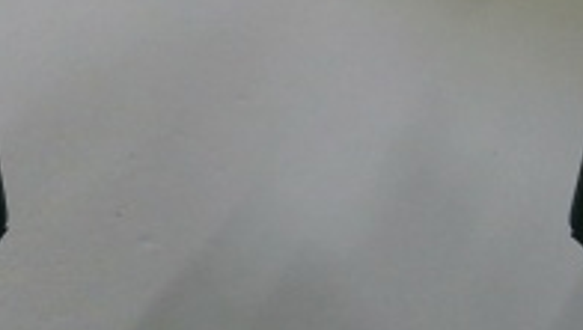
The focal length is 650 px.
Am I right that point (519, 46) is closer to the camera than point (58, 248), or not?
No.
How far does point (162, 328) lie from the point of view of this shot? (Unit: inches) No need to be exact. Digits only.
5
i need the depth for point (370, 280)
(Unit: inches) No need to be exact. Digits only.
5
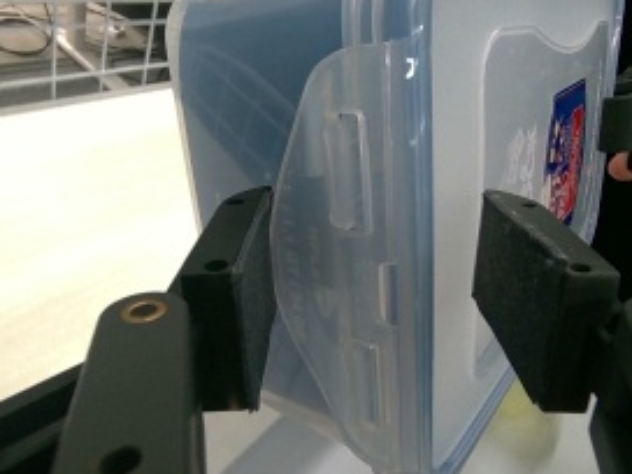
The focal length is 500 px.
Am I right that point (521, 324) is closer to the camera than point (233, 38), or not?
Yes.
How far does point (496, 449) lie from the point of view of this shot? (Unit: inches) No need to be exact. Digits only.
17
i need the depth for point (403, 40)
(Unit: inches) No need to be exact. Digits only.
4
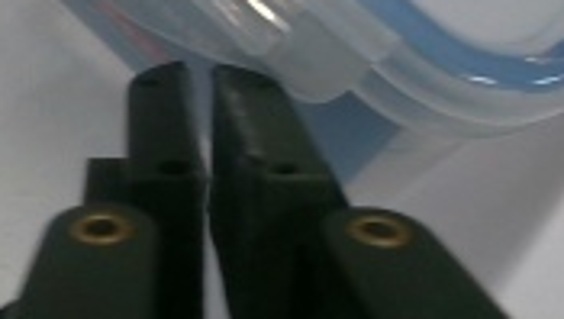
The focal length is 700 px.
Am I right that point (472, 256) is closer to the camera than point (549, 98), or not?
No.
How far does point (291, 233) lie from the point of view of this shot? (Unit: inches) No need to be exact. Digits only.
3
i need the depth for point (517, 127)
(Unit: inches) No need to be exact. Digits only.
4
